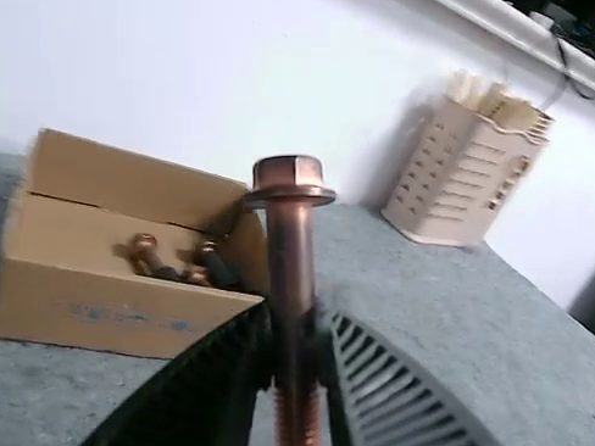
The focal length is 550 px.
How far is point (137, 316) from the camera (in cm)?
28.9
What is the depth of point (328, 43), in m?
0.524
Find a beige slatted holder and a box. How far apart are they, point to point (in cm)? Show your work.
Beige slatted holder: at (463, 172), depth ~ 61.3 cm
Box: at (54, 293), depth ~ 26.8 cm
Gap in the image plane ~ 31.0 cm
Depth gap = 61.3 - 26.8 = 34.5 cm
Straight-line distance = sqrt(gap in the image plane**2 + depth gap**2) = sqrt(31.0**2 + 34.5**2) = 46.4 cm
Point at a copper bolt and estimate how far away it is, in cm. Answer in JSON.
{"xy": [293, 319], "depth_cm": 11.6}
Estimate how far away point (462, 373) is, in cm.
43.6
